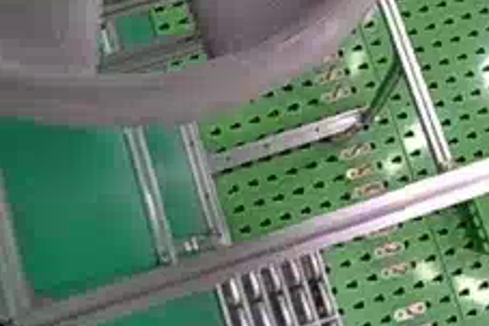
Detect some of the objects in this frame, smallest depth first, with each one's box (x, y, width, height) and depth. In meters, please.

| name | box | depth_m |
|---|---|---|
| aluminum profile frame | [123, 127, 54, 136] | 0.662 |
| aluminum profile frame | [181, 123, 52, 123] | 1.071 |
| green perforated metal panel | [202, 32, 177, 119] | 1.167 |

